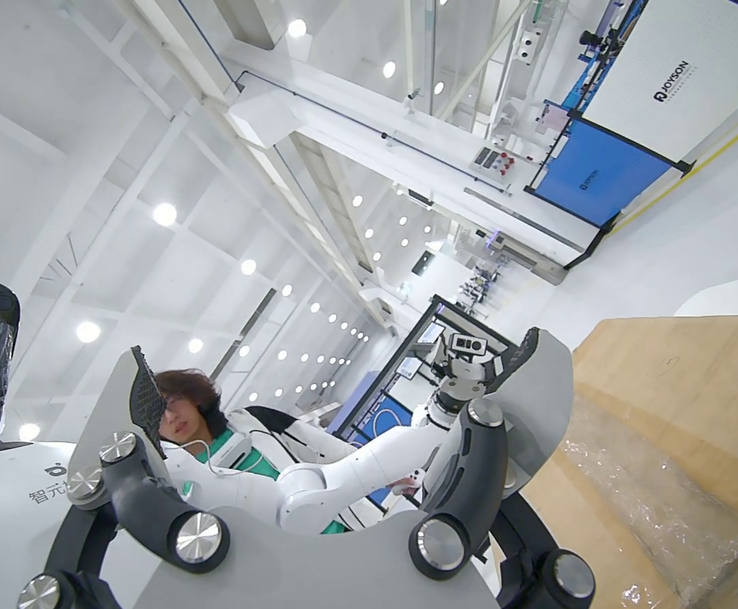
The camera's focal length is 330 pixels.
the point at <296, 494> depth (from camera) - 0.585 metres
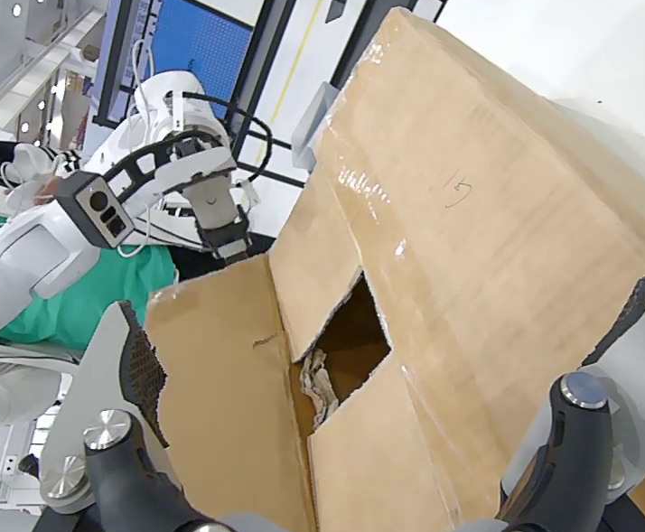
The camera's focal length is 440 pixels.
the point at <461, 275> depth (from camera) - 0.180 metres
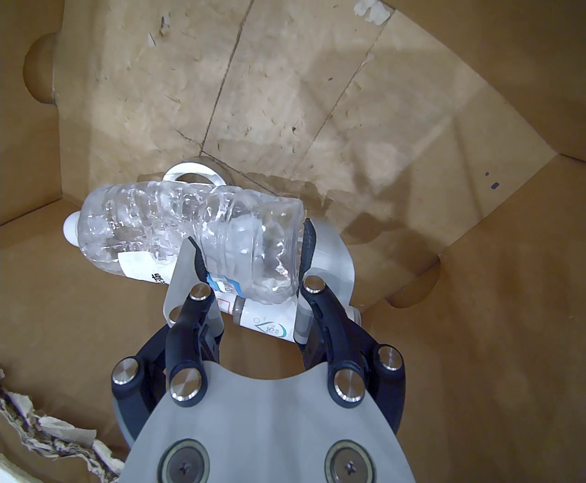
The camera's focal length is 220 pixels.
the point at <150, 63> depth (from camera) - 0.125 metres
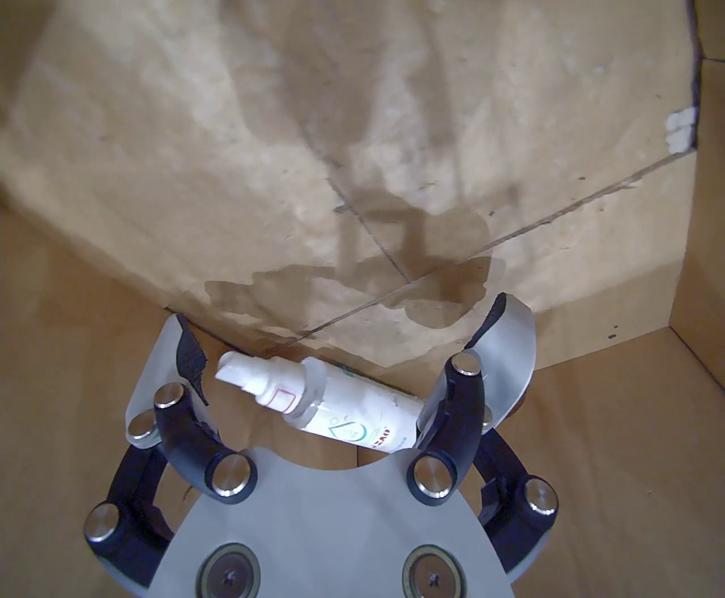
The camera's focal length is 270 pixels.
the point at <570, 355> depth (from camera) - 0.174 metres
